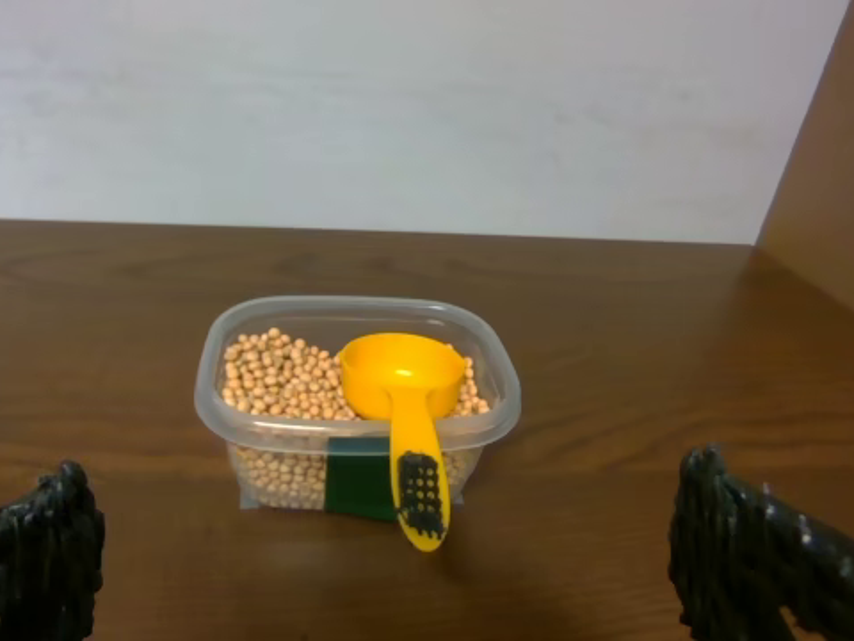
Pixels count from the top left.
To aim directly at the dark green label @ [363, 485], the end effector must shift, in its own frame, down.
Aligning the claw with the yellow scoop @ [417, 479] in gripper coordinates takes 1.6cm to the right and 7.8cm down.
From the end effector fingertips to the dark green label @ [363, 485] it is 19.3cm.
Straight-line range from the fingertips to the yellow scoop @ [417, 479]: 13.1cm.
